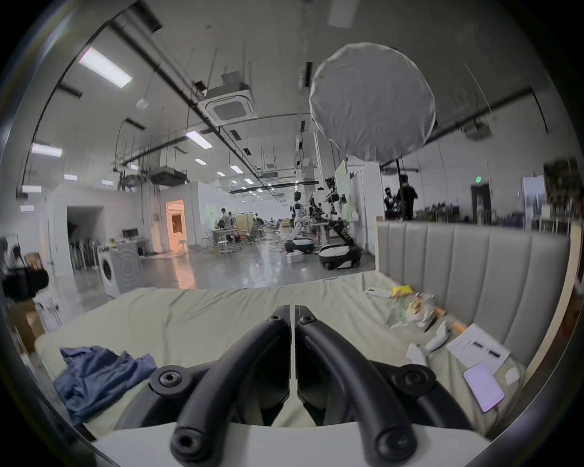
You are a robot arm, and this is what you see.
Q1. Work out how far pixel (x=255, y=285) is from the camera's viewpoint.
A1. About 2.56 meters.

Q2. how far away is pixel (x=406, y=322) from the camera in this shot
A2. About 0.52 meters.

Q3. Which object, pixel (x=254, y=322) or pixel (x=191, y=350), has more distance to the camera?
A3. Pixel (x=254, y=322).

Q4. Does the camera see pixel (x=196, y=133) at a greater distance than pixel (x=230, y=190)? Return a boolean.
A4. False

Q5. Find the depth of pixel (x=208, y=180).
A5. About 7.05 meters.

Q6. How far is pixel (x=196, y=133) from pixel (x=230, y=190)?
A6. About 3.82 meters.

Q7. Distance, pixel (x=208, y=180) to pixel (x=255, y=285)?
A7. About 6.38 meters.

